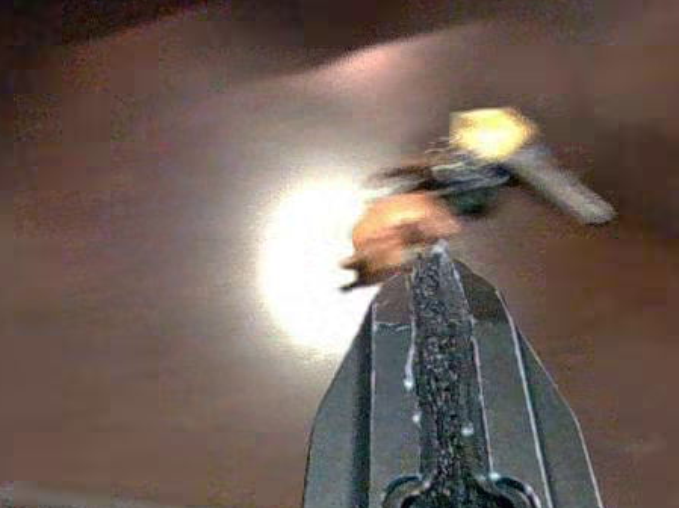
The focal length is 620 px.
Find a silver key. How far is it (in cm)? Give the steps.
Pixel: (531, 162)
Edges: (518, 149), (599, 222)
Size in the image = sqrt((599 - 518)**2 + (222 - 149)**2) = 109 px
True size ~ 3.3 cm
Depth = focal length * true size / size in the image = 620 * 3.3 / 109 = 18.8 cm
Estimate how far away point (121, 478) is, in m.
0.15
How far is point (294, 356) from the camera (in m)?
0.17
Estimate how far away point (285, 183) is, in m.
0.20
